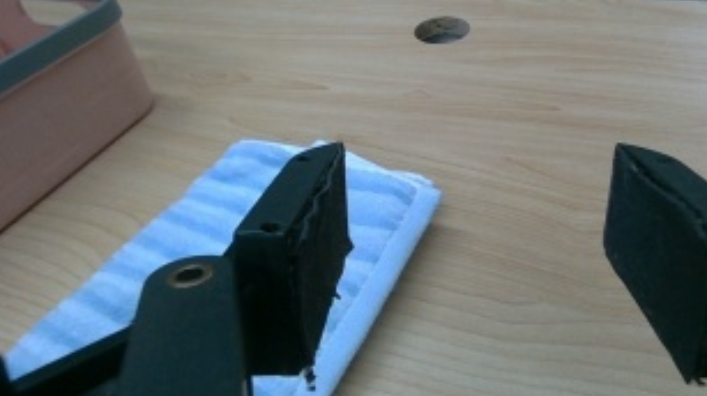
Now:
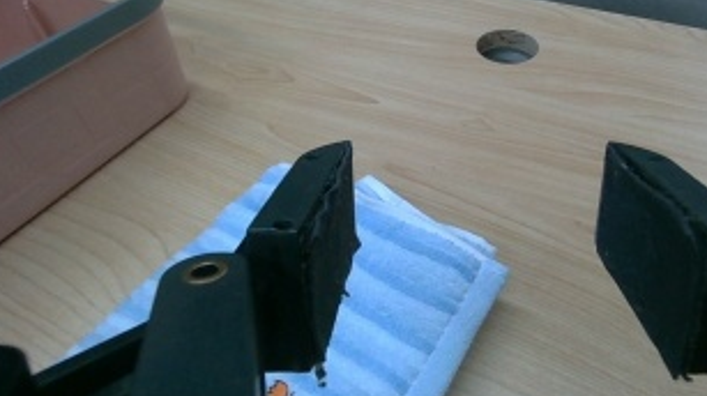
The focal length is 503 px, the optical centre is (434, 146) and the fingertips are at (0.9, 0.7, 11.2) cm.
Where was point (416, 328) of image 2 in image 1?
[364, 246]
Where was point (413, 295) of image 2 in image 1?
[360, 223]
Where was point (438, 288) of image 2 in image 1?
[380, 212]
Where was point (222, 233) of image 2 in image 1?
[190, 200]
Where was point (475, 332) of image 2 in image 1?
[416, 242]
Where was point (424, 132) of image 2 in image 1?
[370, 106]
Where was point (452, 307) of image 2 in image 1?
[393, 225]
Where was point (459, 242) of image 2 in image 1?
[397, 176]
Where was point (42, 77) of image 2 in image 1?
[16, 84]
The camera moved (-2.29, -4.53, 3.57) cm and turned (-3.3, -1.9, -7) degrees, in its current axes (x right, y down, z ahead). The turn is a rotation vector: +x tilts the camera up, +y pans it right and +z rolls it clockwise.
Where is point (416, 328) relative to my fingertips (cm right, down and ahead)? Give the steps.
In image 1: (364, 246)
Lens distortion: small
Without the rotation = (364, 246) rotated by (3.3, 1.9, 7) degrees = (372, 208)
Disparity in y = 208 - 328 = -120 px
Pixels from centre = 208 - 146 = 62 px
Depth = (focal length * move down - pixels from centre * move ahead) / disparity = (503 * (-4.53) - 62 * 3.57) / (-120) = (-2278.59 - 221.34) / (-120) = -2499.93 / (-120) = 20.8 cm
Right of the camera = (x - centre x) * depth / focal length = (416 - 434) * 20.8 / 503 = -0.7 cm
Down from the camera = (y - centre y) * depth / focal length = (328 - 146) * 20.8 / 503 = 7.5 cm
From the fingertips = (right, down, depth) - fingertips = (-0.7, 7.5, 20.8) - (0.9, 0.7, 11.2) = (-1.6, 6.8, 9.6) cm
Between the fingers? no
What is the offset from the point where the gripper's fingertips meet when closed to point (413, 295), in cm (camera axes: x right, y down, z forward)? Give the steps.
In image 1: (360, 223)
Lens distortion: small
Without the rotation = (360, 223) rotated by (3.3, 1.9, 7) degrees = (370, 185)
Disparity in y = 185 - 295 = -110 px
Pixels from centre = 185 - 146 = 39 px
Depth = (focal length * move down - pixels from centre * move ahead) / disparity = (503 * (-4.53) - 39 * 3.57) / (-110) = (-2278.59 - 139.23) / (-110) = -2417.82 / (-110) = 22.0 cm
Right of the camera = (x - centre x) * depth / focal length = (413 - 434) * 22.0 / 503 = -0.9 cm
Down from the camera = (y - centre y) * depth / focal length = (295 - 146) * 22.0 / 503 = 6.5 cm
From the fingertips = (right, down, depth) - fingertips = (-0.9, 6.5, 22.0) - (0.9, 0.7, 11.2) = (-1.8, 5.8, 10.8) cm
Between the fingers? no
